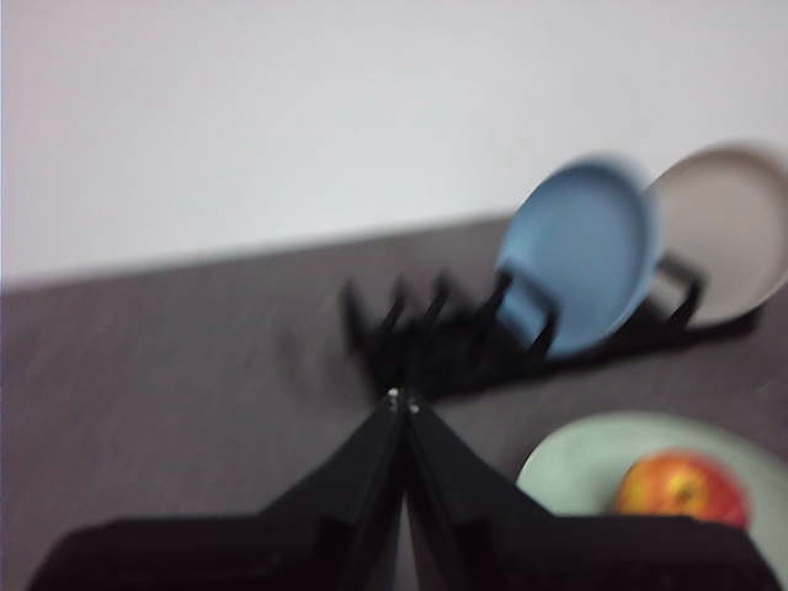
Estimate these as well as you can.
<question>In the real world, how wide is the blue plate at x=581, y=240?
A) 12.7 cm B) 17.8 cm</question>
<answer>B) 17.8 cm</answer>
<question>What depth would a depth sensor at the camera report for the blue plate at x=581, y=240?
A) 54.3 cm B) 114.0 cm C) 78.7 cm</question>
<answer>A) 54.3 cm</answer>
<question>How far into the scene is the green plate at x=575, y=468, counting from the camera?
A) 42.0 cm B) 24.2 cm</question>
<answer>A) 42.0 cm</answer>
